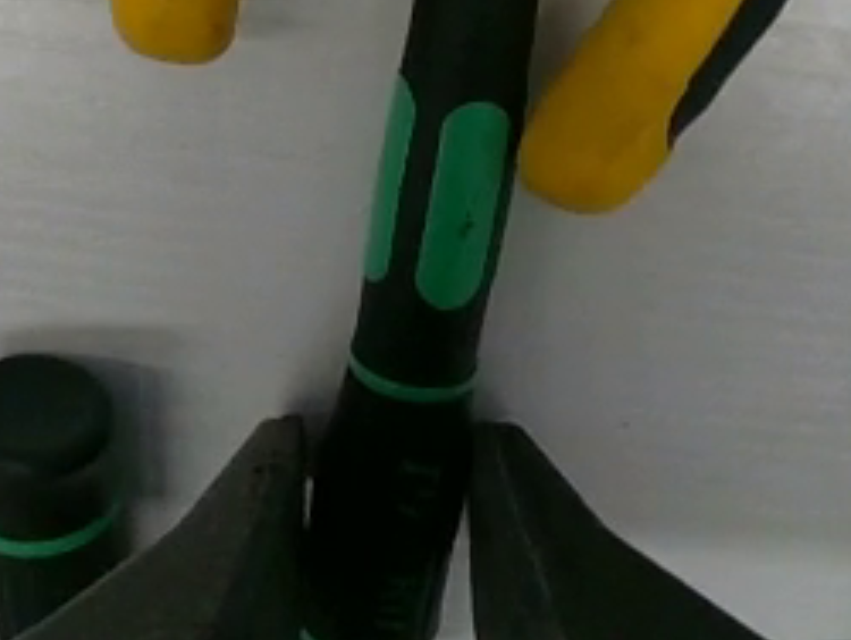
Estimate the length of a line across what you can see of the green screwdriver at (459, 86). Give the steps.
Real size: about 1.1 cm
Opposite edges: (400, 77), (524, 97)
Size in pixels = sqrt((524 - 400)^2 + (97 - 77)^2) = 126 px
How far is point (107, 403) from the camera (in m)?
0.141
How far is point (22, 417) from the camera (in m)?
0.138
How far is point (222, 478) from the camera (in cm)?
12.5
